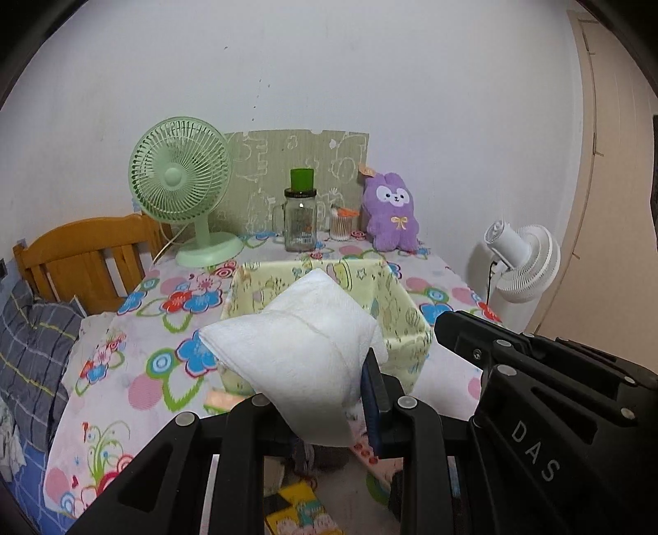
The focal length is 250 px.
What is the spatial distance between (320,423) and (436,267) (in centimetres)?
52.8

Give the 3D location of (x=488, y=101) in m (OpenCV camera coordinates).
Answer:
(0.509, -0.605, 0.533)

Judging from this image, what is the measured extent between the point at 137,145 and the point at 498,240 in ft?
3.043

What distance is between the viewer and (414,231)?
601 mm

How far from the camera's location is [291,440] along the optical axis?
6.9cm

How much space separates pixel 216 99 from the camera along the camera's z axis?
45.8 cm

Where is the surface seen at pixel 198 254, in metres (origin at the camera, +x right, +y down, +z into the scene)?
(-0.299, -0.074, 0.511)

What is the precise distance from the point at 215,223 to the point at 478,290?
1010 mm

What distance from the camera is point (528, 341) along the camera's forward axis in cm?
8.8

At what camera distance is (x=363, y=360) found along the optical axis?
0.358 feet

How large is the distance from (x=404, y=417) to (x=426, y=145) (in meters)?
0.747

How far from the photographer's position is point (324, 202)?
26.20 inches

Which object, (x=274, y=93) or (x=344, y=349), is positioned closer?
(x=344, y=349)

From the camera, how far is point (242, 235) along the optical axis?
659 millimetres

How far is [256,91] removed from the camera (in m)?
0.469

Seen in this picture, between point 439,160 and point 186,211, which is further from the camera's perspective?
point 439,160

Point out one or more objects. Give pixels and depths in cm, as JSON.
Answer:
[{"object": "plump white pillow", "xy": [304, 349], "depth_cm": 9.1}]

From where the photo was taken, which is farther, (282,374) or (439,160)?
(439,160)
